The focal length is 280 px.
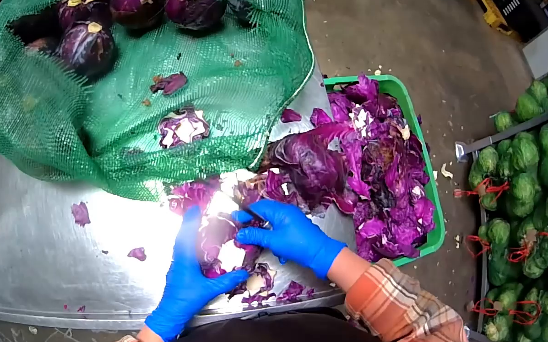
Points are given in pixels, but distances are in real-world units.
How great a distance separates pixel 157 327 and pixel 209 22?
55.6 cm

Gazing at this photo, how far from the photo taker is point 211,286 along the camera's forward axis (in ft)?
1.094

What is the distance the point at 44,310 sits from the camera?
1.209 ft

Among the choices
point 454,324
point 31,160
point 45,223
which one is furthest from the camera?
point 45,223

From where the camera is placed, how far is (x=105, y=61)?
46.6cm

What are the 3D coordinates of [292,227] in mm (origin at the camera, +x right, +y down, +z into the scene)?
(24, 70, 351)

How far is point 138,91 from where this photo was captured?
499mm

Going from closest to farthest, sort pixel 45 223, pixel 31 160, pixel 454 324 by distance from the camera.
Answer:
1. pixel 454 324
2. pixel 31 160
3. pixel 45 223

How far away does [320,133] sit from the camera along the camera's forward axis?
0.534 m

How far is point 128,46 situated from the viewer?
0.528 m

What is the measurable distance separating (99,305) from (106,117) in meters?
0.371

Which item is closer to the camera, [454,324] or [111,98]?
[454,324]

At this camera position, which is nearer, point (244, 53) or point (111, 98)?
point (111, 98)

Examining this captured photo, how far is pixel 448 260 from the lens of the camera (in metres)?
1.262

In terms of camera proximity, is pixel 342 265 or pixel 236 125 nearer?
pixel 342 265

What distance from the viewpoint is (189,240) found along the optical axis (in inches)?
14.45

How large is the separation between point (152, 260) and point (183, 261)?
14.3 centimetres

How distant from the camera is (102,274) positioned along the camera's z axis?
1.390ft

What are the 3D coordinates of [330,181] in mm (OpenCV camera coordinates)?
(97, 17, 479)

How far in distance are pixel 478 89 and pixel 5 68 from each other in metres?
2.456

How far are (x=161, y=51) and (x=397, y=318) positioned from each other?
62.8 cm

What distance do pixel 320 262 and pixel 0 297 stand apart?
2.151 ft

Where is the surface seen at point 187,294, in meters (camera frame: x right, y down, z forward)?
(-0.109, 0.159, 0.326)
